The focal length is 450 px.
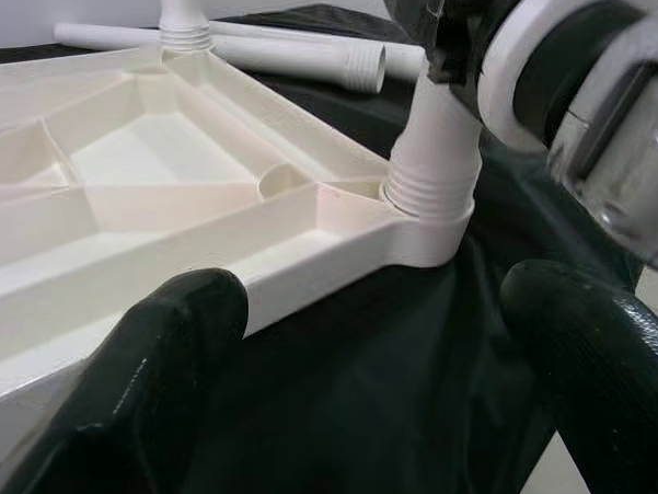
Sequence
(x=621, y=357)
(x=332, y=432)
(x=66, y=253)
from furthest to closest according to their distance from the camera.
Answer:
(x=66, y=253), (x=332, y=432), (x=621, y=357)

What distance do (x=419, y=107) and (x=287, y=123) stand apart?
143 mm

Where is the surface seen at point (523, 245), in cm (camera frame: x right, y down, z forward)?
(11.2, -0.1, 25.2)

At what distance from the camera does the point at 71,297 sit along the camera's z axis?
0.611 ft

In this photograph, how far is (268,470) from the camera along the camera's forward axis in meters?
0.151

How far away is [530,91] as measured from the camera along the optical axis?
0.401 feet

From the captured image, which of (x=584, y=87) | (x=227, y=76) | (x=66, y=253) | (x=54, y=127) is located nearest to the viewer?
(x=584, y=87)

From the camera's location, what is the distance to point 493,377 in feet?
0.610

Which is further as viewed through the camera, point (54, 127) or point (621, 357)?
point (54, 127)

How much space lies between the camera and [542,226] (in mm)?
268

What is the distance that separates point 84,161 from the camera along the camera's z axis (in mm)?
286

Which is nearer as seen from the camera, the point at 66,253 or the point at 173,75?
the point at 66,253

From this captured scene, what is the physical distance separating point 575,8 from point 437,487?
0.154 metres

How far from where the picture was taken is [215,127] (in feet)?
1.070

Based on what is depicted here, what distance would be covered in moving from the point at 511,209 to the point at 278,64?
0.245 meters

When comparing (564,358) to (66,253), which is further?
(66,253)

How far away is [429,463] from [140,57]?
36.0 cm

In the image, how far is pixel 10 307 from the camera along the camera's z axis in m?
0.176

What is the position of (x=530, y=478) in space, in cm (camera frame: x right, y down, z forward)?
(7.3, 8.3, 15.7)

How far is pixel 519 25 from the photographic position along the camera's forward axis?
0.119m

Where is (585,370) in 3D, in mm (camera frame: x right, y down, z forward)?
(41, 20, 70)

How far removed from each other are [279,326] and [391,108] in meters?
0.259
